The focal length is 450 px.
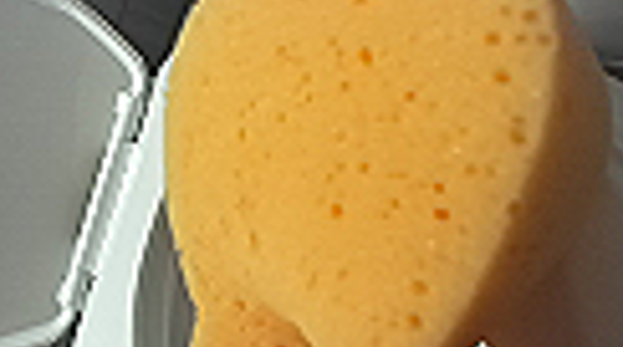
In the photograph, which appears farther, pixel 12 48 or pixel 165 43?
pixel 165 43

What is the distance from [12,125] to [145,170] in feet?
0.423

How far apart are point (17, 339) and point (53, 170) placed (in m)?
0.156

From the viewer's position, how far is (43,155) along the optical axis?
395 mm

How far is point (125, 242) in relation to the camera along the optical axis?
0.384m

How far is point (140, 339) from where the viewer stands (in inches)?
13.84

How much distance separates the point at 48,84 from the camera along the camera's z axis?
1.272 feet

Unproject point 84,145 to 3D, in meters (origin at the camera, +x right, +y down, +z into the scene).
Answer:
(-0.211, -0.026, 0.406)

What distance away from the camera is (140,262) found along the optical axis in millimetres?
370

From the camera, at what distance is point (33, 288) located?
1.323 feet

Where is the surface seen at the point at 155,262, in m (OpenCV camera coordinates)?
(-0.134, 0.077, 0.378)

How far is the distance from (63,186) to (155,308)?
0.145 metres

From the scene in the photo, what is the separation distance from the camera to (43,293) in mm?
407

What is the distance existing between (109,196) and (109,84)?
10.4cm

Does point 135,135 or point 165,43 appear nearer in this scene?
point 135,135

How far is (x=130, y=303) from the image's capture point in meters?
0.362
